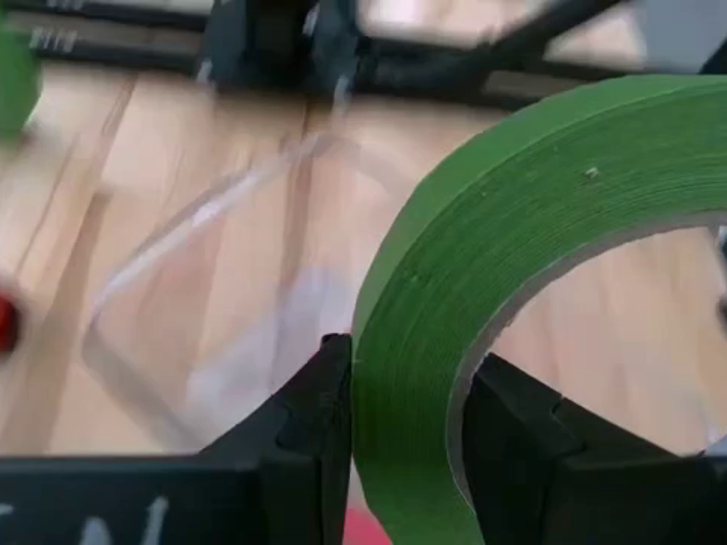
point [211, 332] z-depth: 30.2 centimeters
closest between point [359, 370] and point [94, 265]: point [359, 370]
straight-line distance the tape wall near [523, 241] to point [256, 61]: 36.9 centimeters
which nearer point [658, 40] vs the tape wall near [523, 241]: the tape wall near [523, 241]
